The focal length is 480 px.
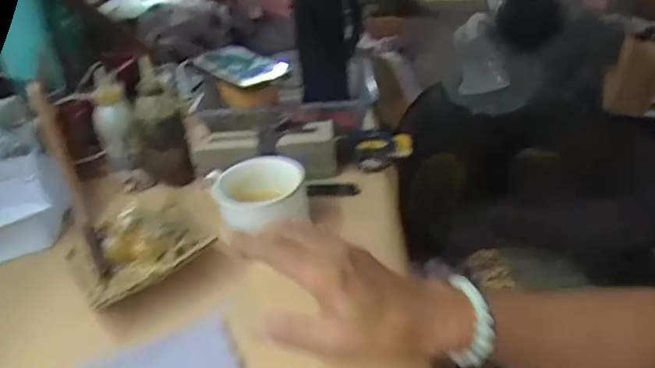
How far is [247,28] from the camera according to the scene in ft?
4.830

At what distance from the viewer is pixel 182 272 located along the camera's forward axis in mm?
417

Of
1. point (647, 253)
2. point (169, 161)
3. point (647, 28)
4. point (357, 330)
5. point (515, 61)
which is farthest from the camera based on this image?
point (647, 28)

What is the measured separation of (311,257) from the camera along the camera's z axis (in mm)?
293

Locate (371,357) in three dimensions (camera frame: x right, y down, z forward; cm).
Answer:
(2.6, 10.4, 28.4)

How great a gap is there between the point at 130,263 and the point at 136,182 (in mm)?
185

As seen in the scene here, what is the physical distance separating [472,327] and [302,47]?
542 millimetres

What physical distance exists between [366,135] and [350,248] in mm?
320

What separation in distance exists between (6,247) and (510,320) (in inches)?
18.09

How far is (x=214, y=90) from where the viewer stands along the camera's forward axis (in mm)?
658

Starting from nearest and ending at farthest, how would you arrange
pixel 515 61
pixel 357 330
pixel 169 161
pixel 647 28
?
pixel 357 330, pixel 169 161, pixel 515 61, pixel 647 28

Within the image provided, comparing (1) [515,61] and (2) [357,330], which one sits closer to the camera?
(2) [357,330]

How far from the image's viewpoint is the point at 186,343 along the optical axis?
1.187ft

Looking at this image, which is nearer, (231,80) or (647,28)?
(231,80)

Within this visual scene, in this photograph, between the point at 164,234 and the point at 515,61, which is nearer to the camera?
the point at 164,234

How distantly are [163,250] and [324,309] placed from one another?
0.192 metres

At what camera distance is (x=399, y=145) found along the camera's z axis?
1.999 ft

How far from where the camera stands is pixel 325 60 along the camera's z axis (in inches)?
28.59

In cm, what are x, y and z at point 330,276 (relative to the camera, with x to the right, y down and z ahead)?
(0.2, 5.6, 28.6)

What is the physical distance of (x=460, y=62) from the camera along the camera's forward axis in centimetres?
87.8

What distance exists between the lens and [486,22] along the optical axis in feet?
2.448

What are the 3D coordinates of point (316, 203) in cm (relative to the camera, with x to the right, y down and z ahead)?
(-1.2, 2.1, 51.9)

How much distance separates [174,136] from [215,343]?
0.898 ft
